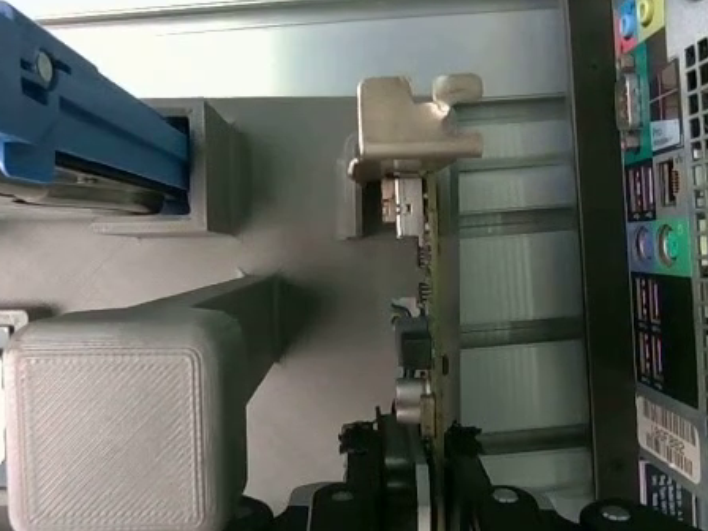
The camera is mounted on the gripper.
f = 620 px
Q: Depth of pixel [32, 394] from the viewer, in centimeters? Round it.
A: 8 cm
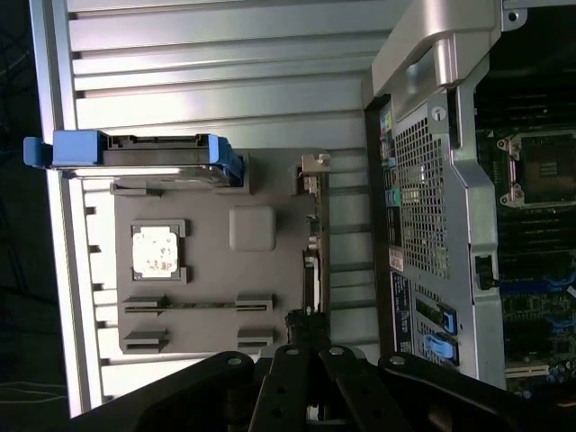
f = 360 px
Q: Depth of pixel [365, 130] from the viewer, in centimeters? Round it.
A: 35 cm
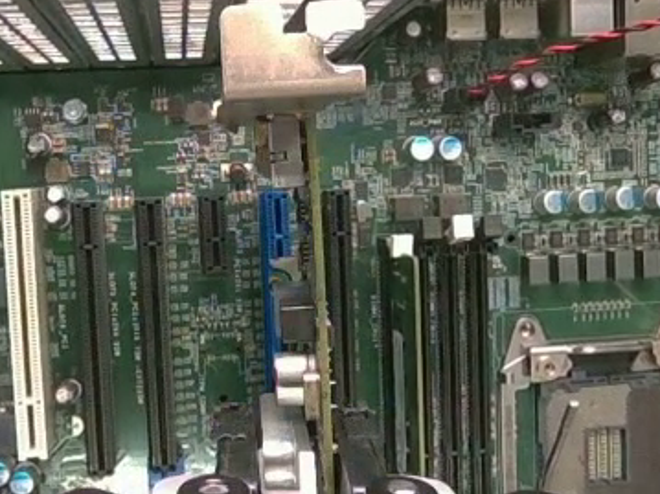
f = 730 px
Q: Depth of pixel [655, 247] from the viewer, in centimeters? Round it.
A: 27 cm
